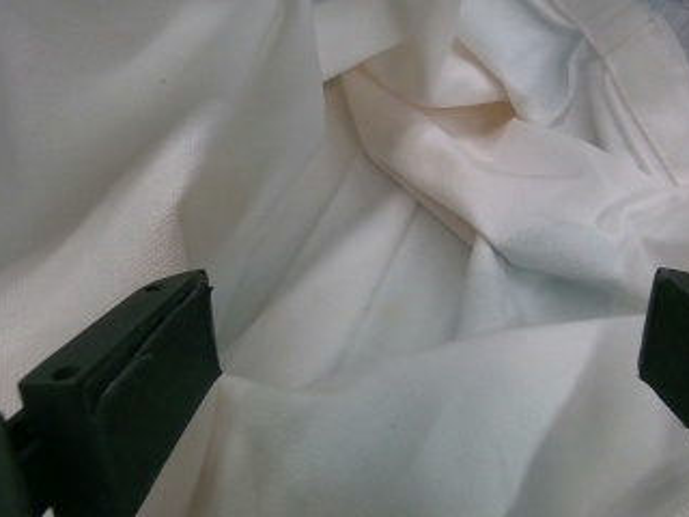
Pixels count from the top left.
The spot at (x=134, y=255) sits 4.3in from the camera.
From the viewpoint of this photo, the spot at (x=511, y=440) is 4.8in away.
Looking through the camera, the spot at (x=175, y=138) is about 4.6in away.
